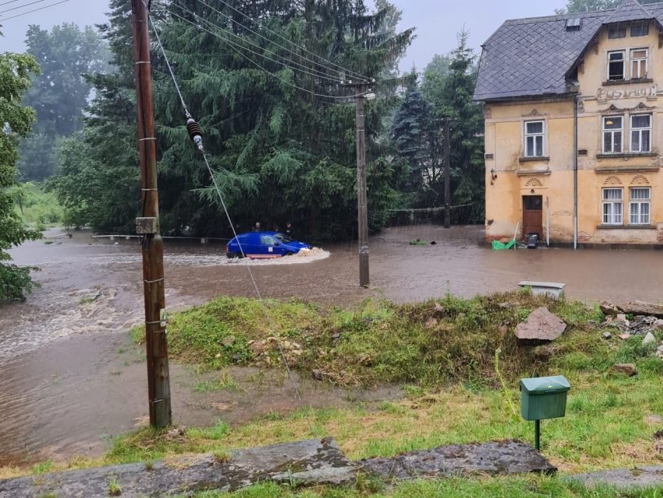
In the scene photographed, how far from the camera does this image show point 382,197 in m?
32.2

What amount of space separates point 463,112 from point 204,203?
22.9 m

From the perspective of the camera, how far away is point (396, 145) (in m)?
49.8

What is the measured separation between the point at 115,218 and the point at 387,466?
3977cm

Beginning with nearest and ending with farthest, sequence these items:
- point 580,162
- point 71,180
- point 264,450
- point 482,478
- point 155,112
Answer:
point 482,478 < point 264,450 < point 580,162 < point 155,112 < point 71,180

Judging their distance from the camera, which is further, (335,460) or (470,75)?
(470,75)

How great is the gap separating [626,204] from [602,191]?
3.95 ft

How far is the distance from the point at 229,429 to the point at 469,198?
39447mm

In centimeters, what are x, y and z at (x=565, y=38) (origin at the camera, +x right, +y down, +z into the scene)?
(1185, -1066, 3051)

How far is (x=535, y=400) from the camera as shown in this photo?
19.6 feet

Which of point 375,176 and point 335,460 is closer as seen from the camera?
point 335,460

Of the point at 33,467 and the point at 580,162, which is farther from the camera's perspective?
the point at 580,162

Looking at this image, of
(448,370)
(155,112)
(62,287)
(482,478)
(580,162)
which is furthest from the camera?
(155,112)

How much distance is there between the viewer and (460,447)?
20.3 ft

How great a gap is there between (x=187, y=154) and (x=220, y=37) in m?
6.55

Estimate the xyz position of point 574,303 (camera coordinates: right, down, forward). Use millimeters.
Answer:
(5476, 1220, 13606)

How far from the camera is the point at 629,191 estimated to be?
28421 mm

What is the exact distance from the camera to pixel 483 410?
888 cm

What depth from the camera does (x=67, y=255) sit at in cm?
3281

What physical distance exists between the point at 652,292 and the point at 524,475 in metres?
15.1

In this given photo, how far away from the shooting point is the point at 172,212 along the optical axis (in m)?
36.9

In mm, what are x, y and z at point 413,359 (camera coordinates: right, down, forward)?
(1544, 2099, 11349)

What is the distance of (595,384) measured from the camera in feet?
32.4
